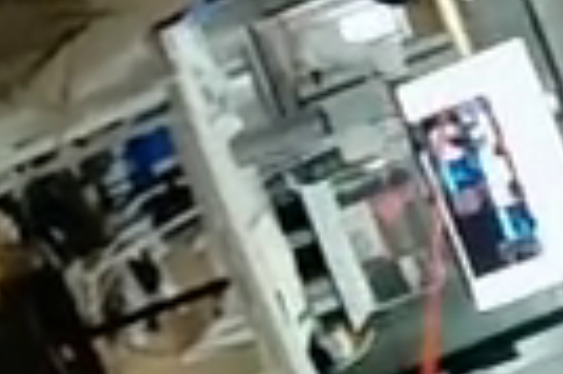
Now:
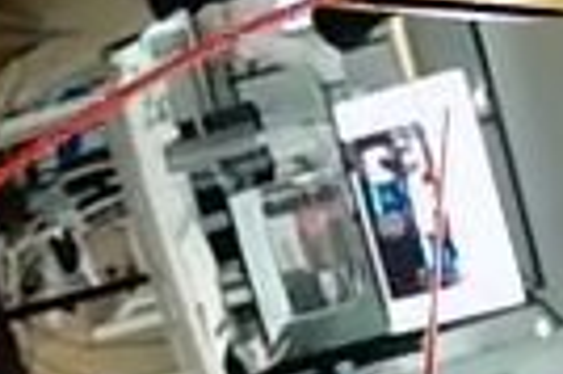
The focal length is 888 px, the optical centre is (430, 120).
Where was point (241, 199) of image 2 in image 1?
[313, 192]
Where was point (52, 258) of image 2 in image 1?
[132, 279]
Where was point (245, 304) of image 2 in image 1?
[327, 296]
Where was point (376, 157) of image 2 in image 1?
[443, 135]
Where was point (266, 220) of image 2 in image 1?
[341, 210]
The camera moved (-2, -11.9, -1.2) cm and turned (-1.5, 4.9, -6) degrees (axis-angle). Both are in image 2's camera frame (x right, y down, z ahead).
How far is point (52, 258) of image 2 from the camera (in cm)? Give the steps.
Same point in image 1: (132, 279)
Lens distortion: too large to triangulate
Depth ≈ 272.2 cm
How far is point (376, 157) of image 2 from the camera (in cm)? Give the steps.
Same point in image 1: (443, 135)
Lens distortion: small
With the camera's turn undone = (443, 135) rotated by (1.5, -4.9, 6) degrees = (367, 109)
Disparity in y = 109 − 157 = -48 px
Pixels from centre = 109 − 120 = -11 px
Depth = (focal length × move down − pixels from centre × move ahead) / disparity = (888 × (-11.9) − (-11) × (-1.2)) / (-48) = (-10567.2 − 13.2) / (-48) = -10580.4 / (-48) = 220.4 cm
